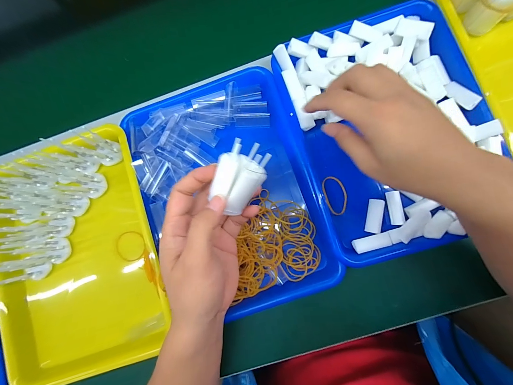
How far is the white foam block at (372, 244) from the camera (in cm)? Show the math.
Opposite edges: (353, 248), (390, 238)
Physical size: about 5.1 cm
Size in pixels = sqrt((390 - 353)^2 + (248 - 238)^2) = 38 px
Focal length: about 230 px
Distance = focal length * physical size / size in pixels = 230 * 5.1 / 38 = 30.9 cm
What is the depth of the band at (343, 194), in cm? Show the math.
Opposite edges: (329, 176), (341, 215)
Physical size: about 5.7 cm
Size in pixels = sqrt((341 - 329)^2 + (215 - 176)^2) = 41 px
Distance = focal length * physical size / size in pixels = 230 * 5.7 / 41 = 32.0 cm
